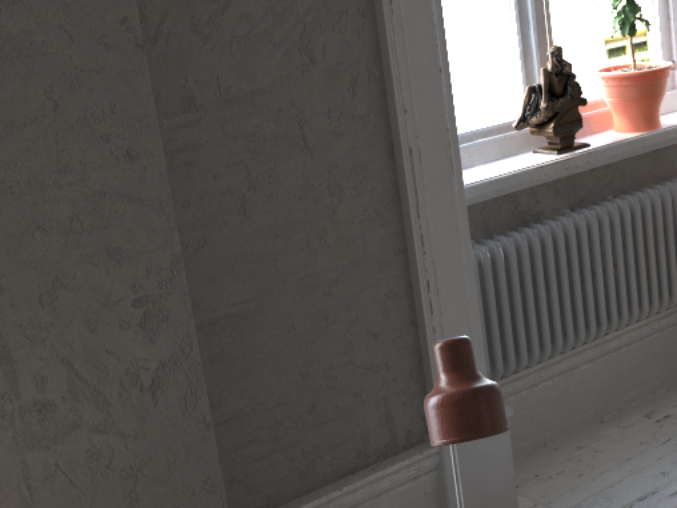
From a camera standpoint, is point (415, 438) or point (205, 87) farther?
point (415, 438)

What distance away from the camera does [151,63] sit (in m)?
2.63

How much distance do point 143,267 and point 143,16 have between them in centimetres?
56

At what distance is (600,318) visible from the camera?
3.67 m

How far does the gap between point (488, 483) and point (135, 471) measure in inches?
44.5

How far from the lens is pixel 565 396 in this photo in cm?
374

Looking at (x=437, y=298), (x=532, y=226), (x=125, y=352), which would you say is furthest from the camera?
(x=532, y=226)

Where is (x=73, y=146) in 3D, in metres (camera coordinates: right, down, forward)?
(-0.51, -0.21, 2.35)

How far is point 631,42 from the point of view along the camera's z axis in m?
3.79

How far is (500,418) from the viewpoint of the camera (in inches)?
54.1

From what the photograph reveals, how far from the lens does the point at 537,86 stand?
3.59 m

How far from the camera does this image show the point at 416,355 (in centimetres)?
313

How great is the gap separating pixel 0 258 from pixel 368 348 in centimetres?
105

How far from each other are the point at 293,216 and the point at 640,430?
1.51m

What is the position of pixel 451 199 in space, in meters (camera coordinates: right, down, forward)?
(0.30, -0.14, 3.09)

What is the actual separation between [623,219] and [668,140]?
0.32 metres

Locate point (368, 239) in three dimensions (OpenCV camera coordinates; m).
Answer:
(0.08, -0.04, 3.00)

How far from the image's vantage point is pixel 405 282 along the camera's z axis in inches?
121

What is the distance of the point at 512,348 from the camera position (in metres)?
3.46

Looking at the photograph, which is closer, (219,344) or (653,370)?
(219,344)

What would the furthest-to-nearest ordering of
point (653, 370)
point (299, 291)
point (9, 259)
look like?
point (653, 370), point (299, 291), point (9, 259)

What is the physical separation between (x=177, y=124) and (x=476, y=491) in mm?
1316

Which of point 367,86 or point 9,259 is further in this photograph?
point 367,86
